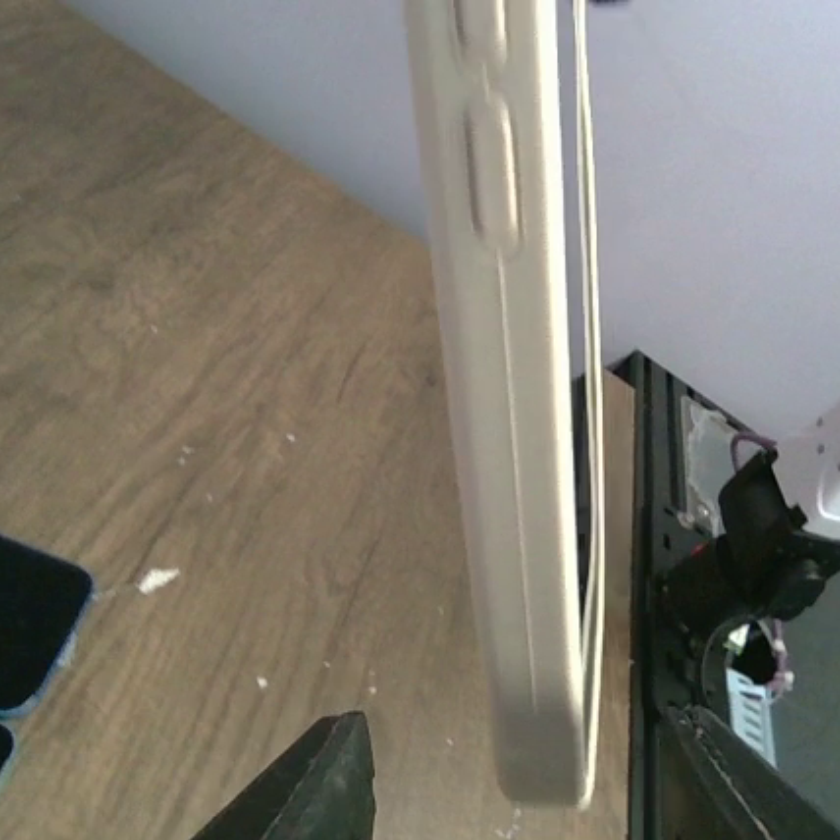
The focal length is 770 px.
Checking: how far is the white case at [483, 57] from my camera right now? Measure in centimetres. Number only. 6.7
Relative to the gripper, how far over to the left or right is the white case at [483, 57]? Measure in centimetres. Number only. Count right as positive. -0.3
